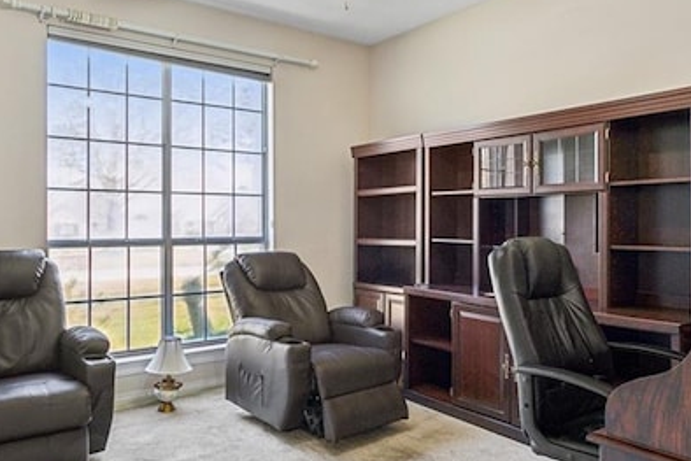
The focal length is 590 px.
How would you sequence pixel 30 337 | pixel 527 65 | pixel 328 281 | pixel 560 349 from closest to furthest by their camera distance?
pixel 560 349 → pixel 30 337 → pixel 527 65 → pixel 328 281

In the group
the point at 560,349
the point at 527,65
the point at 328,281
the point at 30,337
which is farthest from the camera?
the point at 328,281

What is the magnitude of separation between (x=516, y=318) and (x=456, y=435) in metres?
1.39

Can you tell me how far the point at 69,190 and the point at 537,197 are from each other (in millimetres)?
3011

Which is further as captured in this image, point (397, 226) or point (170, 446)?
point (397, 226)

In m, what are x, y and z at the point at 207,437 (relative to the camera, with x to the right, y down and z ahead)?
(-0.78, 1.16, 3.30)

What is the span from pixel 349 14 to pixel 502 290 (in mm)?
2759

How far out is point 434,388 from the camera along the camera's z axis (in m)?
4.19

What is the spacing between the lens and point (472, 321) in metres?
3.73

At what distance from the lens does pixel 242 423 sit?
3528mm

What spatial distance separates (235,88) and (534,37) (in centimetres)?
213

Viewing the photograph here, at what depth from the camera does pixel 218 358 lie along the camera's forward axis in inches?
169

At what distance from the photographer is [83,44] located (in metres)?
3.62

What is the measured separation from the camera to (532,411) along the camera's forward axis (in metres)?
2.22

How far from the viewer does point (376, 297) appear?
4.56 m

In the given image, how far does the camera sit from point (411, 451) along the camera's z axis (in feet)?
10.6

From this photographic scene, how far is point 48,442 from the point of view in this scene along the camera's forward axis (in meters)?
2.59

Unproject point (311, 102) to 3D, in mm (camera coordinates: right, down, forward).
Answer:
(-285, -1041, 4746)

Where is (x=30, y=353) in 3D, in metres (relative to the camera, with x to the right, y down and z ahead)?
(-1.66, 0.65, 3.00)

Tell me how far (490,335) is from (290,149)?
2.06 metres

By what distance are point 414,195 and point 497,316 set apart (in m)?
1.32

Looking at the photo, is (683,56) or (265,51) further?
(265,51)

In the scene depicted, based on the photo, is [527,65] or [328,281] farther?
[328,281]
